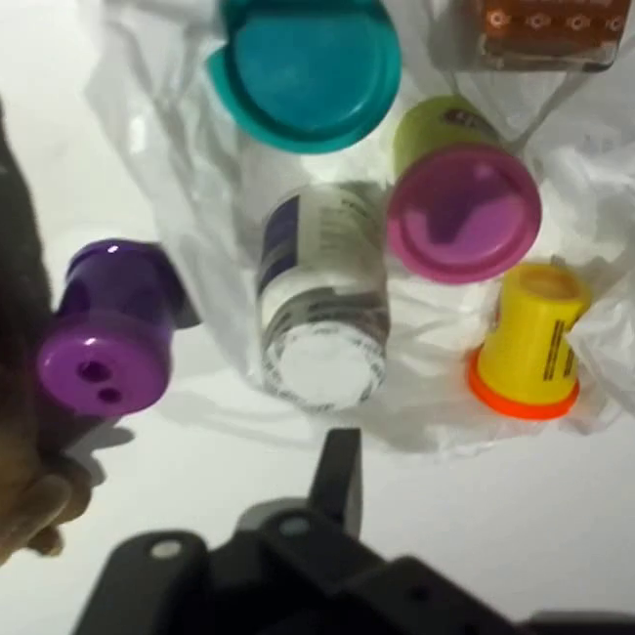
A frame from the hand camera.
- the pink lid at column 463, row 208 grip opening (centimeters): 4.7
